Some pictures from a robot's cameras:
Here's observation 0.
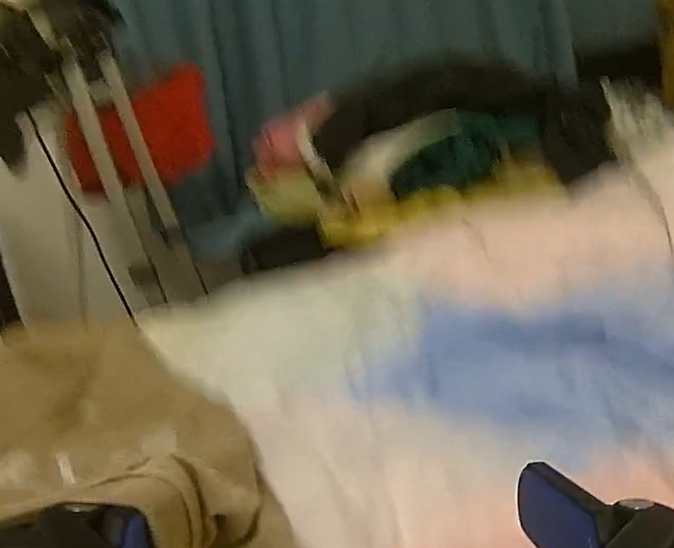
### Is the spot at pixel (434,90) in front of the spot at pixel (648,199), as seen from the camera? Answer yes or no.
no

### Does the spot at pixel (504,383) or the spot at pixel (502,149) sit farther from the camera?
My answer is the spot at pixel (502,149).

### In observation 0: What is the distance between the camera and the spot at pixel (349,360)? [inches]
Around 17.8 inches.

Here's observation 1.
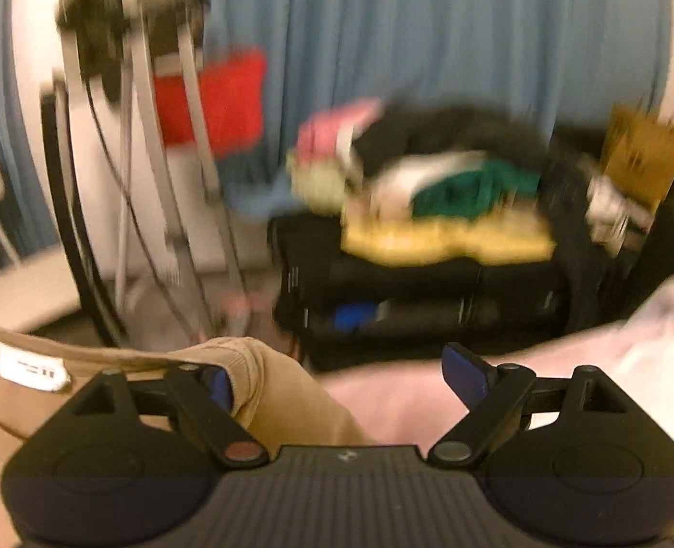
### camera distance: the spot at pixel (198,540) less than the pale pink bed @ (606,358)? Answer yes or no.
yes

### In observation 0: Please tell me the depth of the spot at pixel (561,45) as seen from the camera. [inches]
About 54.4 inches from the camera.

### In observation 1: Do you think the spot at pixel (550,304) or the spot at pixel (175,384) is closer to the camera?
The spot at pixel (175,384), by the look of it.

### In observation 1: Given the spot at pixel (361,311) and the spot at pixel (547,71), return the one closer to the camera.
The spot at pixel (361,311) sits closer.

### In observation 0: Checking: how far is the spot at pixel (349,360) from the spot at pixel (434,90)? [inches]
That's roughly 30.5 inches.

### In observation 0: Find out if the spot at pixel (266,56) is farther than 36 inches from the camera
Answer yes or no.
yes

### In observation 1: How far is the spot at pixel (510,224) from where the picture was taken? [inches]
27.2 inches from the camera.

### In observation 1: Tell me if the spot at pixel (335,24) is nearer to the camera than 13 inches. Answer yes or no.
no

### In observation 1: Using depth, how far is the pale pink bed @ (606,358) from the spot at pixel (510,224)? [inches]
Looks like 19.3 inches.

